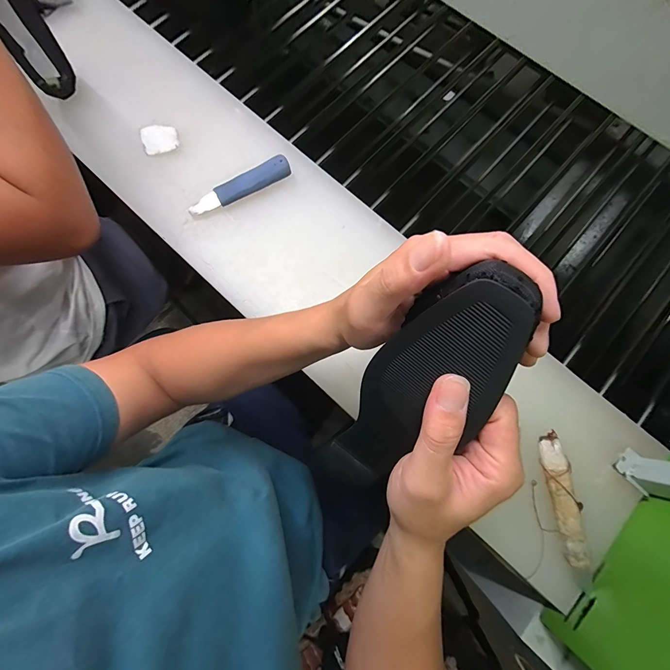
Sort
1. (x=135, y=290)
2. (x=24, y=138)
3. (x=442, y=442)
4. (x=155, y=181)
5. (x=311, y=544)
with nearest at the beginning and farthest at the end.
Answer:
(x=442, y=442), (x=24, y=138), (x=311, y=544), (x=155, y=181), (x=135, y=290)

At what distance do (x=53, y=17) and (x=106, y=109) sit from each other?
217 mm

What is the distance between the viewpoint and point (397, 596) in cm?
25.6

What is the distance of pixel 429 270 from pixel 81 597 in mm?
272

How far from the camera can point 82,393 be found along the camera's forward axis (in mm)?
274

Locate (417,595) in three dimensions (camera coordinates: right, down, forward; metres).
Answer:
(0.062, 0.195, 0.246)

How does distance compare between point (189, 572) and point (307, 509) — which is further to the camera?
point (307, 509)

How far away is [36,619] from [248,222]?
440 mm

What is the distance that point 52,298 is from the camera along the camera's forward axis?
51.3cm

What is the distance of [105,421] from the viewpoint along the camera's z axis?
0.919 feet

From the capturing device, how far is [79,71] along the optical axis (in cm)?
50.9

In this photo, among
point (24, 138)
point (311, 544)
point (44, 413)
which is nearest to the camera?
point (44, 413)

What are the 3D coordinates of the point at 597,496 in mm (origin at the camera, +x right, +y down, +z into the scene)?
(325, 200, 408)

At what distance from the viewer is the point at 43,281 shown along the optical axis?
1.630 ft

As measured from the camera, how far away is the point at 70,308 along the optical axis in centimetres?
53.9

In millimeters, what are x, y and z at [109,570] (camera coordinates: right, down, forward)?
(-150, 156, 219)

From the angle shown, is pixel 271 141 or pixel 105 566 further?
pixel 271 141

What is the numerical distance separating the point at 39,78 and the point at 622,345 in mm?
950

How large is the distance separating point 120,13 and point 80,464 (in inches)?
30.14

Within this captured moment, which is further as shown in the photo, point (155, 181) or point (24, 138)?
point (155, 181)

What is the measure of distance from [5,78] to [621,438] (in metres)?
0.755

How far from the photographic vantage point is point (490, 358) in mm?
185

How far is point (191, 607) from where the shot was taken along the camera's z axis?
9.18 inches
